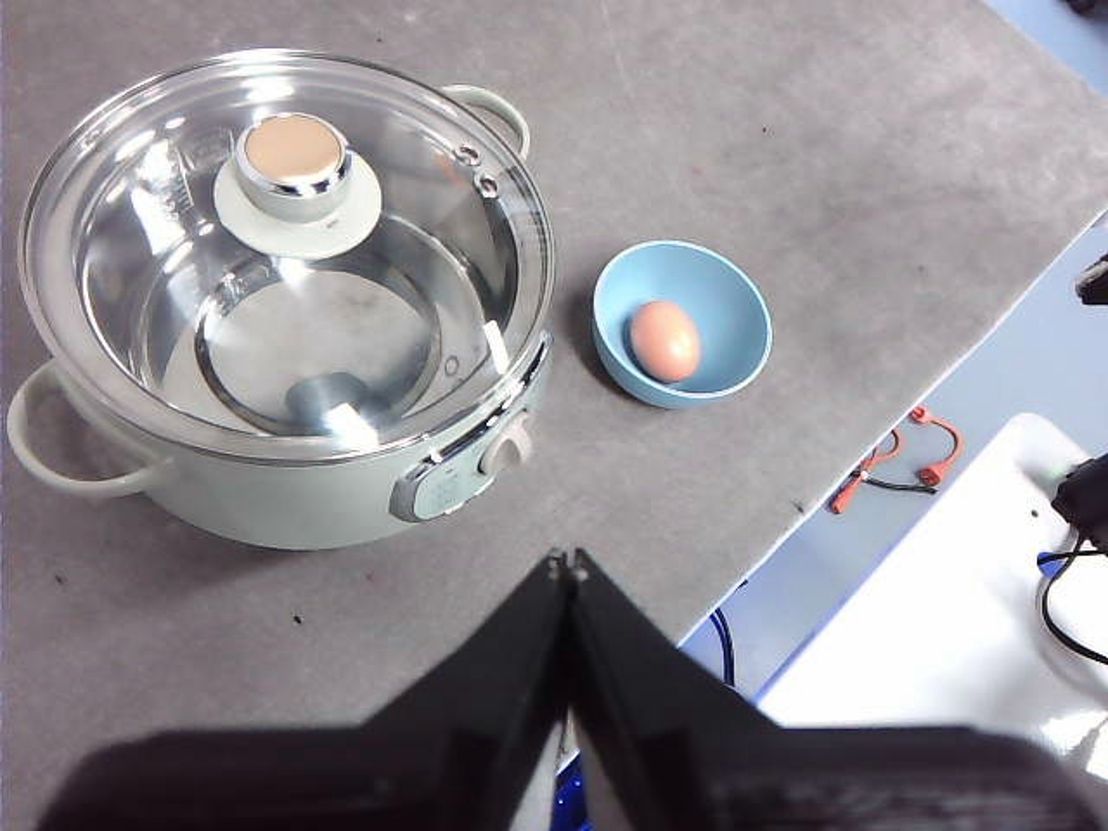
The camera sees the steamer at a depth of 13.5 inches.
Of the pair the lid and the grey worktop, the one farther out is the grey worktop.
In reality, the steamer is 9.0 inches wide.
